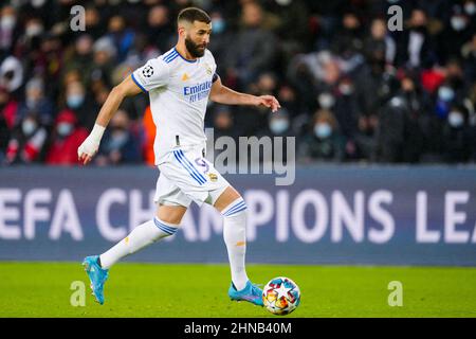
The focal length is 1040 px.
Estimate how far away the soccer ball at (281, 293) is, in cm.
814.1
